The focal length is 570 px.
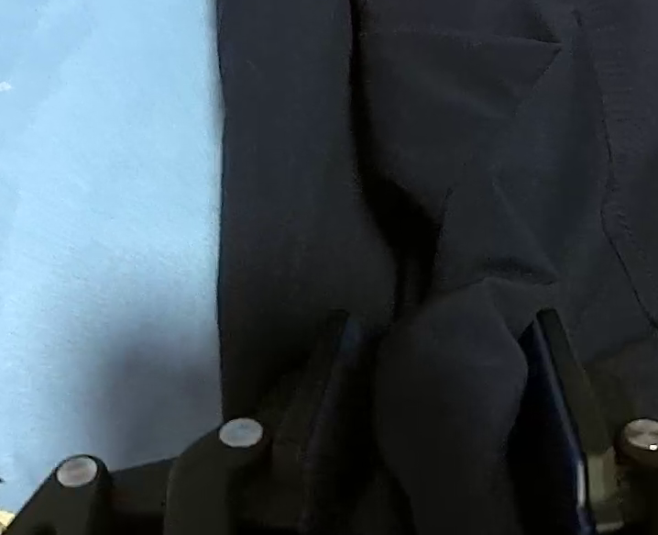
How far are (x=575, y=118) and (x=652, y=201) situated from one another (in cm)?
3.3

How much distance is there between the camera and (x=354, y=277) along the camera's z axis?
12.7cm

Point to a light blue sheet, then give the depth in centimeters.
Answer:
(17, 156), 16.5 centimeters

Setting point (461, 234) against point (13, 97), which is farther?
point (13, 97)

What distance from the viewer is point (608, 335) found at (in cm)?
13.1

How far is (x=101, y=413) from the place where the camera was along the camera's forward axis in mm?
149

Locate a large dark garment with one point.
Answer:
(521, 64)

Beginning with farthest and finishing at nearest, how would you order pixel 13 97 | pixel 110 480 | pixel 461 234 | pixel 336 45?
pixel 13 97
pixel 336 45
pixel 461 234
pixel 110 480

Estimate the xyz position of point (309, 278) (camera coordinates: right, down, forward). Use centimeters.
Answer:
(-0.4, 0.2, 12.7)

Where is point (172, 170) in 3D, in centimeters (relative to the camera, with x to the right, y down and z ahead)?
(-5.0, -2.9, 17.2)

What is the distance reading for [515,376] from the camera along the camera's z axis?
9.0cm

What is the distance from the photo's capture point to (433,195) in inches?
4.88

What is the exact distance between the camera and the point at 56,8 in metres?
0.183

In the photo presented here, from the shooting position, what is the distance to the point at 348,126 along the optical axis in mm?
141

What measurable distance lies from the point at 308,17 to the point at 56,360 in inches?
4.84

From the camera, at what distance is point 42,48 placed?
0.583 ft

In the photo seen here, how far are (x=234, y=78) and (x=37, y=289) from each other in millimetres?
87

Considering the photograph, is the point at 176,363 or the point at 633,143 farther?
the point at 176,363

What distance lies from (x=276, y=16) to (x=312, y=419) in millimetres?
119
